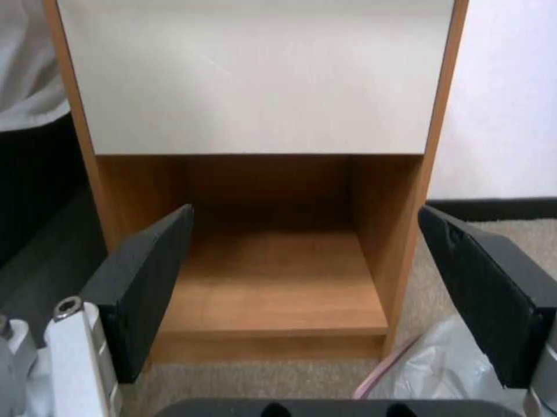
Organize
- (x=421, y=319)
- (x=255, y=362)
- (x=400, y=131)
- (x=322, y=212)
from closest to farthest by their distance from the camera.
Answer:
1. (x=400, y=131)
2. (x=255, y=362)
3. (x=421, y=319)
4. (x=322, y=212)

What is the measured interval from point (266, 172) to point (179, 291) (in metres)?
0.264

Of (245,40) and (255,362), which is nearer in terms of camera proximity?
(245,40)

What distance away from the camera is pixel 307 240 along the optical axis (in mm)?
558

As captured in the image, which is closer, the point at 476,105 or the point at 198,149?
the point at 198,149

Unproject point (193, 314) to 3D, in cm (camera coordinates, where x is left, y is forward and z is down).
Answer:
(13.0, 43.2, 12.2)

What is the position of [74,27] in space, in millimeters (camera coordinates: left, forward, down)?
(182, 251, -120)

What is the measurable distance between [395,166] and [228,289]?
29.2cm

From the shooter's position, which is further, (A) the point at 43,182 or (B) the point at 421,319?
(B) the point at 421,319

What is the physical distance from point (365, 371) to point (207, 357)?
248 mm

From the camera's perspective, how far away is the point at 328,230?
58.2 centimetres

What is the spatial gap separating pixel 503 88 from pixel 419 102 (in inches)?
19.12

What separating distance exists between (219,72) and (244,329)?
272 mm

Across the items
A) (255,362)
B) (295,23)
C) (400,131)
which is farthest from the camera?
(255,362)

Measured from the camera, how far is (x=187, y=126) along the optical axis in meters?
0.289

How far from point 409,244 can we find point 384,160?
110mm

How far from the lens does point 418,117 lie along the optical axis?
29.2 centimetres

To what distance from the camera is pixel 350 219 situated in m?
0.608

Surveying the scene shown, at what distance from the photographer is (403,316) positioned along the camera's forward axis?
53.5cm

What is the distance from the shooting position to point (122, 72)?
0.877 ft

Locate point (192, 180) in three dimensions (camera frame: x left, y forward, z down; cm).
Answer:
(19.1, 62.5, -4.5)

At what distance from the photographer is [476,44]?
577 mm

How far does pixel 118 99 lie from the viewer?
277 mm
